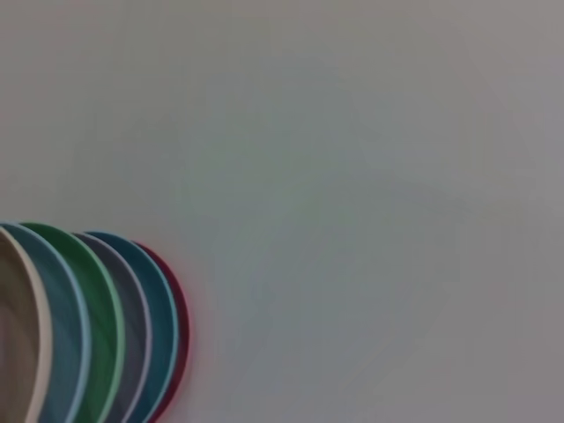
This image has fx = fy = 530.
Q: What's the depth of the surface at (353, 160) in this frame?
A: 47.4 centimetres.
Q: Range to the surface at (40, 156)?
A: 60.3 centimetres.
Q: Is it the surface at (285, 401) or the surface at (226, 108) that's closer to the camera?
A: The surface at (285, 401).
